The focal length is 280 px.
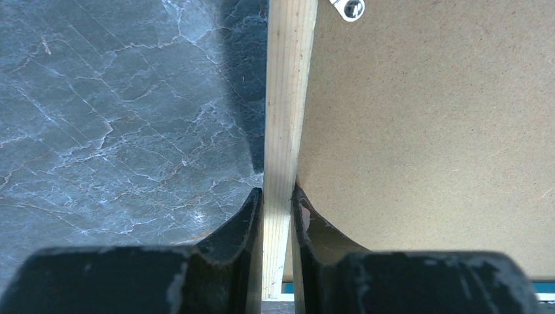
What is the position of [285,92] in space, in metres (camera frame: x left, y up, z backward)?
(-0.001, 0.024, -0.106)

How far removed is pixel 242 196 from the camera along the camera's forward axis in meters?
0.17

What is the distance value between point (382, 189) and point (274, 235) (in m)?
0.07

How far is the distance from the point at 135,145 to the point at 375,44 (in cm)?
11.8

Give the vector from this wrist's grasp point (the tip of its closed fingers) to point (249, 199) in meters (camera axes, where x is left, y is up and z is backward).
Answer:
(0.012, 0.001, 0.028)

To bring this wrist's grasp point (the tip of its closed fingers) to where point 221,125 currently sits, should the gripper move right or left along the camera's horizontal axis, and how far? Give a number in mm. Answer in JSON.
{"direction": "left", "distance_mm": 26}

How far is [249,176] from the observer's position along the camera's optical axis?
15.4 cm

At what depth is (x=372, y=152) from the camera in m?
0.14

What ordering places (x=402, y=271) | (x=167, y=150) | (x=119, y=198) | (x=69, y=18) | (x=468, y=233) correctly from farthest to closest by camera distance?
1. (x=468, y=233)
2. (x=119, y=198)
3. (x=167, y=150)
4. (x=69, y=18)
5. (x=402, y=271)

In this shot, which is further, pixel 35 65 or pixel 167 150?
pixel 167 150

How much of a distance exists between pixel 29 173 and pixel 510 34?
231 mm

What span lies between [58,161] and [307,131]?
12.7cm

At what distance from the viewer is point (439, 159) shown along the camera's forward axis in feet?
0.49

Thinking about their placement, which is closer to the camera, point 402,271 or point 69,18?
point 402,271

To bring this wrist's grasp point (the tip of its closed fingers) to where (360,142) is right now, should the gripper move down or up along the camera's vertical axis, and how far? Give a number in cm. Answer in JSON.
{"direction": "up", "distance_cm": 2.6}

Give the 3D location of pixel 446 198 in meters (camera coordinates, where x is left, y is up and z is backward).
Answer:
(-0.100, -0.025, -0.170)

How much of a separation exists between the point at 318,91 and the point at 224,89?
0.04 meters

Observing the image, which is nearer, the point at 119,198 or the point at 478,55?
the point at 478,55

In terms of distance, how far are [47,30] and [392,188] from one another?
173 mm

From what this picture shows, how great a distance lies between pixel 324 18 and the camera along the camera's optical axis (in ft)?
0.33

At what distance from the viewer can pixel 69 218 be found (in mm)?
174

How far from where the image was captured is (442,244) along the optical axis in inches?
7.99

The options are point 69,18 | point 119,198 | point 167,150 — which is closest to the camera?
point 69,18

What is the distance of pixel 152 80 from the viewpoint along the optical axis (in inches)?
4.55

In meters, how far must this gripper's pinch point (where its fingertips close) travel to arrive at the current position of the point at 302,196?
0.03

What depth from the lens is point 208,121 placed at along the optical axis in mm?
130

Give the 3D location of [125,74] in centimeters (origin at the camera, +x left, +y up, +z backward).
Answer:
(6.3, 3.4, -11.3)
